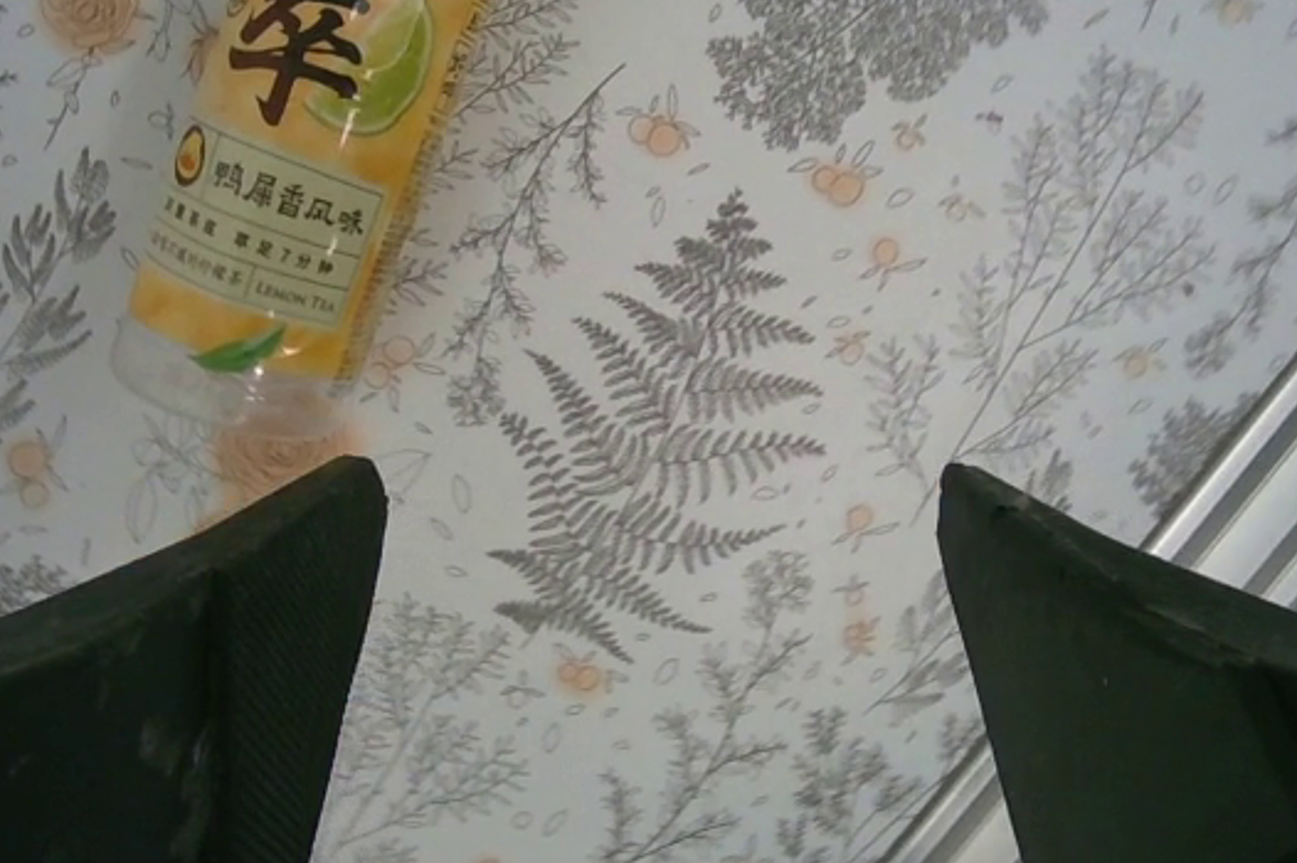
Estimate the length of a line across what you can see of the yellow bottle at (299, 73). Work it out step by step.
Actual size: about 5.7 cm
Edge pixels: (214, 44), (442, 123)
Size in the image = sqrt((442 - 214)^2 + (123 - 44)^2) = 241 px
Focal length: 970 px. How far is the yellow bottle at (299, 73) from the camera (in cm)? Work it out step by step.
Distance from the camera = focal length * actual size / size in the image = 970 * 5.7 / 241 = 22.9 cm
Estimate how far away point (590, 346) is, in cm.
30.8
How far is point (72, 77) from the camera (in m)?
0.28
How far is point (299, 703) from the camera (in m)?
0.11
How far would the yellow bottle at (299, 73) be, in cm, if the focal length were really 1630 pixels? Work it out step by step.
Distance from the camera = focal length * actual size / size in the image = 1630 * 5.7 / 241 = 38.6 cm
